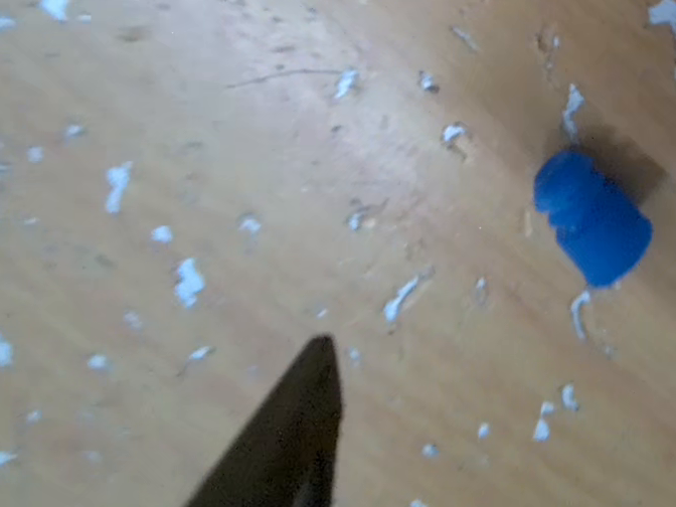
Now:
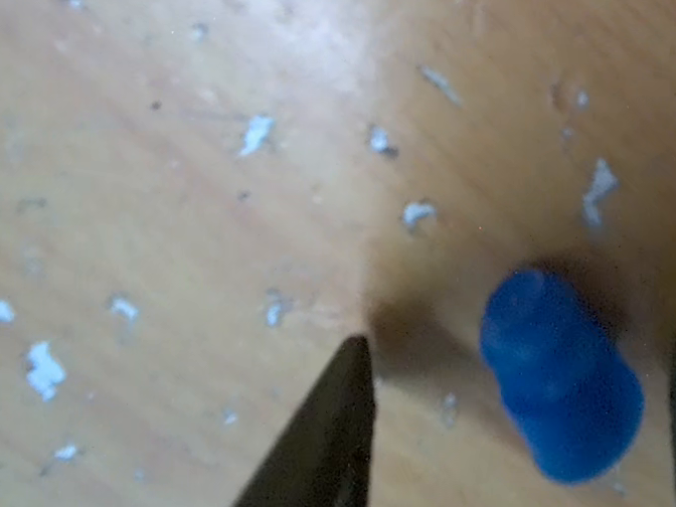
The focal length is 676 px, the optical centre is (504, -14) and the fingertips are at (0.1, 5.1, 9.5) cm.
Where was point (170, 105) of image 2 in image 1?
[290, 66]
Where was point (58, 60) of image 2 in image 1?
[219, 40]
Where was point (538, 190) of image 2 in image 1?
[532, 110]
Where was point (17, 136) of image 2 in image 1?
[187, 96]
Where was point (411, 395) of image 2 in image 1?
[452, 283]
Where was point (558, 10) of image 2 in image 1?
out of view
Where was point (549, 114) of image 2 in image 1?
[536, 54]
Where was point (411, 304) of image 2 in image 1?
[450, 205]
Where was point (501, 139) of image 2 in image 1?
[506, 74]
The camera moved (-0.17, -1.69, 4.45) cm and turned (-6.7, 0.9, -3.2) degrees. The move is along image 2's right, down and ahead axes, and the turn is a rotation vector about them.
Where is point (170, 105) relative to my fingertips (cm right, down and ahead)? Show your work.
Same point in image 1: (290, 66)
Lens distortion: small
Corrected for the turn = (290, 66) rotated by (6.7, -0.9, 3.2) degrees = (278, -26)
Shift in y = -26 - 105 = -131 px
Pixels from centre = -26 - (-14) = -12 px
Depth = (focal length * move down - pixels from centre * move ahead) / shift = (676 * (-1.69) - (-12) * 4.45) / (-131) = (-1142.44 - (-53.4)) / (-131) = -1089.04 / (-131) = 8.3 cm
Right of the camera = (x - centre x) * depth / focal length = (170 - 504) * 8.3 / 676 = -4.1 cm
Down from the camera = (y - centre y) * depth / focal length = (105 - (-14)) * 8.3 / 676 = 1.5 cm
Offset = (right, down, depth) - fingertips = (-4.1, 1.5, 8.3) - (0.1, 5.1, 9.5) = (-4.2, -3.6, -1.2) cm
Would closing now pinch that exact spot? no
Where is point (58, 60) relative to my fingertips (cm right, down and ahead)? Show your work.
Same point in image 1: (219, 40)
Lens distortion: small
Corrected for the turn = (219, 40) rotated by (6.7, -0.9, 3.2) degrees = (206, -55)
Shift in x = 206 - 58 = 148 px
Pixels from centre = 206 - 504 = -298 px
Depth = (focal length * move right - pixels from centre * move ahead) / shift = (676 * (-0.17) - (-298) * 4.45) / 148 = (-114.92 - (-1326.1)) / 148 = 1211.18 / 148 = 8.2 cm
Right of the camera = (x - centre x) * depth / focal length = (58 - 504) * 8.2 / 676 = -5.4 cm
Down from the camera = (y - centre y) * depth / focal length = (60 - (-14)) * 8.2 / 676 = 0.9 cm
Offset = (right, down, depth) - fingertips = (-5.4, 0.9, 8.2) - (0.1, 5.1, 9.5) = (-5.5, -4.2, -1.3) cm
Would closing now pinch that exact spot? no
